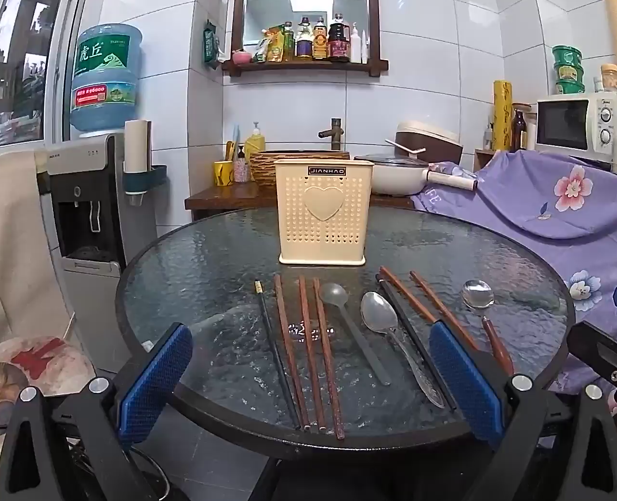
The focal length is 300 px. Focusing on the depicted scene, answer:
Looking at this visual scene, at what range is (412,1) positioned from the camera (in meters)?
1.030

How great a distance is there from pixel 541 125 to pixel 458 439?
50.07 inches

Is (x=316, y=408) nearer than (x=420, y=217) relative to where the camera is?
Yes

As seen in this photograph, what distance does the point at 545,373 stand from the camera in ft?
0.642

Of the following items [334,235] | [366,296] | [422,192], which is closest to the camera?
[366,296]

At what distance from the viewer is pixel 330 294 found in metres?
0.347

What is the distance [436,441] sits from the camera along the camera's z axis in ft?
0.521

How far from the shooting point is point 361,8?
1.076m

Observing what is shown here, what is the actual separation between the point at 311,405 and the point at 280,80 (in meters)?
1.384

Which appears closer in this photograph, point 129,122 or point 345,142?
point 129,122

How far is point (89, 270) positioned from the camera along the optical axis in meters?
0.830

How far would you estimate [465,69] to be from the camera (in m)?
1.150

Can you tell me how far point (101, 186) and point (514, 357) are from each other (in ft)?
3.391

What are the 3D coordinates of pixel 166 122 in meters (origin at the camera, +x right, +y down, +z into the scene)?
(-0.527, -0.468, 0.930)

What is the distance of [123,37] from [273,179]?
0.769m

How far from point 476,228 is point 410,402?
59.3 centimetres

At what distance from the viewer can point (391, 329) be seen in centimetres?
28.9

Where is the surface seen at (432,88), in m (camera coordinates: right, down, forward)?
(0.614, -0.794, 1.205)

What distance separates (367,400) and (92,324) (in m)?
1.150

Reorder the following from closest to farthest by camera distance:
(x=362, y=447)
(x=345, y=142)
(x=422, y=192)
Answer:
(x=362, y=447) < (x=422, y=192) < (x=345, y=142)

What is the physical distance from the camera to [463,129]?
4.159 ft

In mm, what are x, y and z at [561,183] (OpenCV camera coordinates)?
(835, -209, 687)

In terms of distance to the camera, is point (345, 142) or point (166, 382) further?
point (345, 142)
